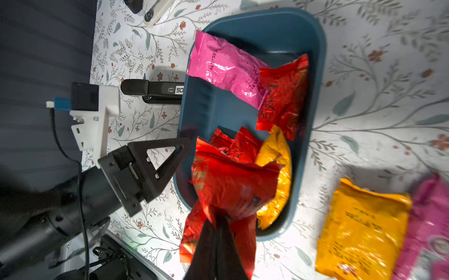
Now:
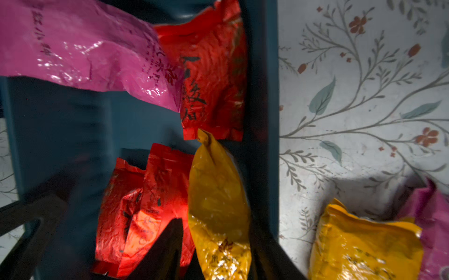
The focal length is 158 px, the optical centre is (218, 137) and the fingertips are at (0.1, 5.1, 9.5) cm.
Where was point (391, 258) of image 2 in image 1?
[380, 215]
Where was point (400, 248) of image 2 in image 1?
[388, 210]
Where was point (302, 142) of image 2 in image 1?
[326, 134]
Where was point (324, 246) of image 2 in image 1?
[332, 207]
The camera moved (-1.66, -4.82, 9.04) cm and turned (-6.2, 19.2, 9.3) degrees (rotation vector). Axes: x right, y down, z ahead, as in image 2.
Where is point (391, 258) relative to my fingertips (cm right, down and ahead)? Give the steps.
Match in image 1: (380, 215)
Lens distortion: small
Without the rotation = (380, 215) rotated by (6.2, -19.2, -9.3) degrees = (300, 164)
Parallax in y = 164 - 258 = -94 px
Pixels from centre = 164 - 137 = 27 px
Depth = (focal length * move down - pixels from centre * move ahead) / parallax = (158 * (-4.82) - 27 * 9.04) / (-94) = (-761.56 - 244.08) / (-94) = -1005.64 / (-94) = 10.7 cm
Right of the camera: about 11.8 cm
Down from the camera: about 7.7 cm
Offset = (right, down, depth) - fingertips = (11.8, 7.7, 10.7) - (0.1, 5.1, 9.5) = (11.7, 2.6, 1.2) cm
Is that point where the fingertips would close? no
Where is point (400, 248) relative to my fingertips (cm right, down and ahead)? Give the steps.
Match in image 1: (388, 210)
Lens distortion: small
Without the rotation = (388, 210) rotated by (6.2, -19.2, -9.3) degrees = (304, 159)
Parallax in x = 304 - 400 = -96 px
Pixels from centre = 304 - 218 = 86 px
Depth = (focal length * move right - pixels from centre * move ahead) / parallax = (158 * (-1.66) - 86 * 9.04) / (-96) = (-262.28 - 777.44) / (-96) = -1039.72 / (-96) = 10.8 cm
Right of the camera: about 12.5 cm
Down from the camera: about 7.1 cm
Offset = (right, down, depth) - fingertips = (12.5, 7.1, 10.8) - (0.1, 5.1, 9.5) = (12.4, 2.0, 1.3) cm
Is that point where the fingertips would close? no
